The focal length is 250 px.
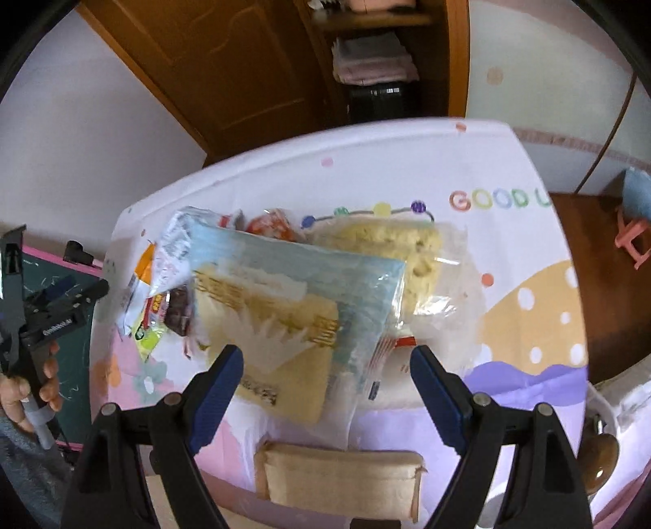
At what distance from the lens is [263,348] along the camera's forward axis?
14.0 cm

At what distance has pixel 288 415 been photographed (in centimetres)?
14.9

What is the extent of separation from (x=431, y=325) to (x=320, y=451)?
0.392 ft

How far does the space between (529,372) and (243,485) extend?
0.819 ft

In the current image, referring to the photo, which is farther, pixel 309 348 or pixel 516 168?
pixel 516 168

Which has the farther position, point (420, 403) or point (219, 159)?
point (219, 159)

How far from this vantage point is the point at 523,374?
0.13 meters

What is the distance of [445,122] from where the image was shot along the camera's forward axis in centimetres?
21.1

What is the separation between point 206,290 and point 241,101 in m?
1.36

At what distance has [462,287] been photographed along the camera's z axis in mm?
161

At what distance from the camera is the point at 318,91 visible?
1.01 m

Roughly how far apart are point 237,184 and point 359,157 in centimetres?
14.1

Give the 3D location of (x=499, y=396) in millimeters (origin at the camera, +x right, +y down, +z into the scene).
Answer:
(122, 81, 129)

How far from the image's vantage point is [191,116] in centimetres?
105.2

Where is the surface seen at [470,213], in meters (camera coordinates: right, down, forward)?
(0.119, -0.055, 0.175)

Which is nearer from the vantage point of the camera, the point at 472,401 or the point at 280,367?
the point at 472,401

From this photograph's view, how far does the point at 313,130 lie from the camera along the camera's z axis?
127.4 cm

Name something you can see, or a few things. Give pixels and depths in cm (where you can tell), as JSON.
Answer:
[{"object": "tan packet", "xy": [341, 476], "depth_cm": 13.1}, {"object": "large light-blue cake bag", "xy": [293, 309], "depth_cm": 12.7}, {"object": "small stool", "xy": [623, 237]}]
